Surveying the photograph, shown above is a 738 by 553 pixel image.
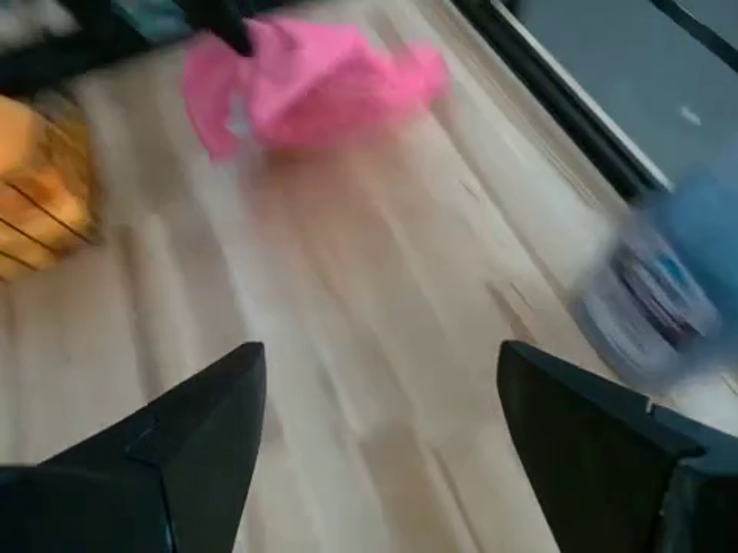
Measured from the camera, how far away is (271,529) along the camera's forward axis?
31.1 cm

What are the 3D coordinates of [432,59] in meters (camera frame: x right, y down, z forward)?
(0.063, -0.218, 0.505)

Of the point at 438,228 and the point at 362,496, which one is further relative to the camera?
the point at 438,228

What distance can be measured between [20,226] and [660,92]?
6.751 ft

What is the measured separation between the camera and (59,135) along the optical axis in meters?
0.410

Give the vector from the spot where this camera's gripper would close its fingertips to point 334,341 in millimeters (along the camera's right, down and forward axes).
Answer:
(-30, 30, 261)

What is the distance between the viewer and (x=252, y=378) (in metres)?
0.091

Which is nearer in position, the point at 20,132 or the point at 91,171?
the point at 20,132

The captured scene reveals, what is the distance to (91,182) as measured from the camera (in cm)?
44.4

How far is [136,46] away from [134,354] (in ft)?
1.172

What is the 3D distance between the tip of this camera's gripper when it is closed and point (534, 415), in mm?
32

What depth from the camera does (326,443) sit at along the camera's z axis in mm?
336

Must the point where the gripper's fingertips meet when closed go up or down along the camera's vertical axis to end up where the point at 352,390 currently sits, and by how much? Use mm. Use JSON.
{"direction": "down", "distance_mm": 62}

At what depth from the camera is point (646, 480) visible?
6.5cm

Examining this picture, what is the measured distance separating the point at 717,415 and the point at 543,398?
0.323 meters

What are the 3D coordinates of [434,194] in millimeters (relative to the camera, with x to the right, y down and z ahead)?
(55, -70, 433)

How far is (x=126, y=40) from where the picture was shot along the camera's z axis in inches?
20.64

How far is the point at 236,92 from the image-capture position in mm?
360

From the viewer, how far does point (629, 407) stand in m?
0.077

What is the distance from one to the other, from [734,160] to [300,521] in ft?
1.011

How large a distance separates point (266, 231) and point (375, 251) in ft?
0.311

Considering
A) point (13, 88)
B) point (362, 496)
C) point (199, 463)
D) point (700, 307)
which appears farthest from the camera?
point (13, 88)

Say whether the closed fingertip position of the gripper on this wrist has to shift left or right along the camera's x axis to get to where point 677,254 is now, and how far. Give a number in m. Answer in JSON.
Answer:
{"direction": "right", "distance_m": 0.150}

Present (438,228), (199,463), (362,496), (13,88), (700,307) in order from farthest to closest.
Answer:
(13,88) > (438,228) > (362,496) > (700,307) > (199,463)

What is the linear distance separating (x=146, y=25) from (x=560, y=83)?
0.433 meters

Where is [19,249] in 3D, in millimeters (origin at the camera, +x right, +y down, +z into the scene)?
(-277, -21, 378)

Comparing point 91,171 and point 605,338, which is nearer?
point 605,338
